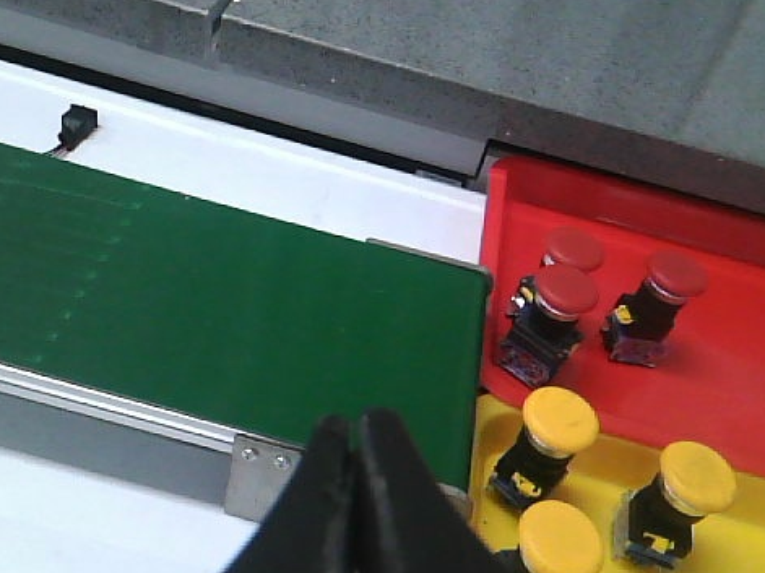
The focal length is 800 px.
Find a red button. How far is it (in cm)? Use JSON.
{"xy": [572, 245], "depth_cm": 49.4}
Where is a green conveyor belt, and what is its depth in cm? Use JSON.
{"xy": [44, 265], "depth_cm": 41.7}
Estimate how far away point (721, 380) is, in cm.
53.9
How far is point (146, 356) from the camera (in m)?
0.39
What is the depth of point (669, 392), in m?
0.52
